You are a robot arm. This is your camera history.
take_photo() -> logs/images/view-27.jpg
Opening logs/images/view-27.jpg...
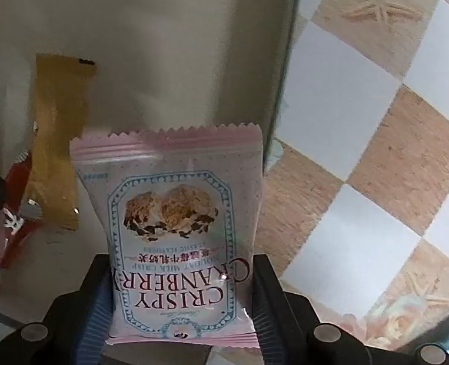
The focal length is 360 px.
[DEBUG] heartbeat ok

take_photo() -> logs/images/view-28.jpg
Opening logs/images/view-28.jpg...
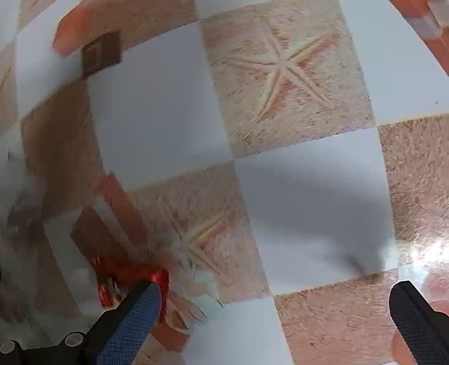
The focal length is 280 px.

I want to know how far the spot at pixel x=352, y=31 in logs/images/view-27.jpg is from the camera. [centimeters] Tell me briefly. Maybe 18.2 cm.
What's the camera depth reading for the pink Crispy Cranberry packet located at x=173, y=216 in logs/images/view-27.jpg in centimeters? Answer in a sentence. It's 10.1 cm away.
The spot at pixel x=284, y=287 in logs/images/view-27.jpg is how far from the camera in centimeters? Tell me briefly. Depth: 20.7 cm.
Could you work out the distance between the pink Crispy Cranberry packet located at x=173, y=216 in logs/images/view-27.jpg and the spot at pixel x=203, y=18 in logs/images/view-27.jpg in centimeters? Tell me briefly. Straight line: 12.5 cm.
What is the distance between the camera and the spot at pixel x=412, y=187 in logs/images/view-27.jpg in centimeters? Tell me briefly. About 19.3 cm.
